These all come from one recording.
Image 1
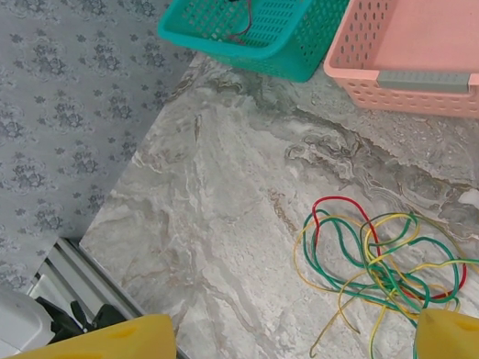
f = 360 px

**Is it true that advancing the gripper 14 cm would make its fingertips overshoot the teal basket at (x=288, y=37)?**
no

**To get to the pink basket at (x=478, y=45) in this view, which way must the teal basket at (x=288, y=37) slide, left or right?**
right

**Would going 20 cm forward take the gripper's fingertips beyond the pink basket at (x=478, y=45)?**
no

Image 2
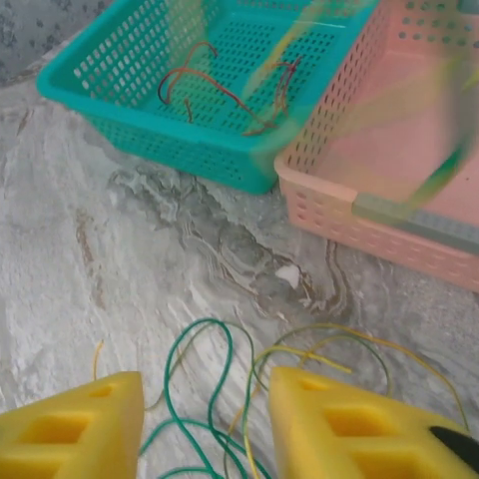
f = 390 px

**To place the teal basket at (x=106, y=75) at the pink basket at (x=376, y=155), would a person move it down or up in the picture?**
down

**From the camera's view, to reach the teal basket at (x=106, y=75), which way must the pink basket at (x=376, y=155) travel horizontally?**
left

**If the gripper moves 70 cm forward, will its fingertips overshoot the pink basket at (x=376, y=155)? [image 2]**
yes

